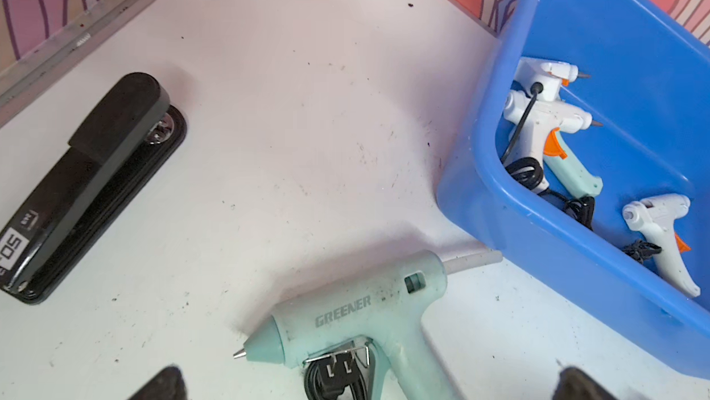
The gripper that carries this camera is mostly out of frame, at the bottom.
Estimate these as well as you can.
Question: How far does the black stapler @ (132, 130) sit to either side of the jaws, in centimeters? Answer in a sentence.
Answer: The side-to-side move that centers the gripper on the black stapler @ (132, 130) is 15 cm to the left.

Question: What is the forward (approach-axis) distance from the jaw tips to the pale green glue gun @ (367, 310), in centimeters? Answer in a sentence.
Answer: In the pointing direction, the distance still to close between the jaws and the pale green glue gun @ (367, 310) is 15 cm.

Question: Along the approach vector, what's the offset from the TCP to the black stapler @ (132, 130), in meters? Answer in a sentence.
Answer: The black stapler @ (132, 130) lies ahead of the gripper tips, along the gripper axis, by 0.17 m.

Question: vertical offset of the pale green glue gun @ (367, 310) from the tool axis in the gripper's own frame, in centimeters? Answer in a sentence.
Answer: In the tool frame, the vertical correction needed to align with the pale green glue gun @ (367, 310) is 13 cm down.

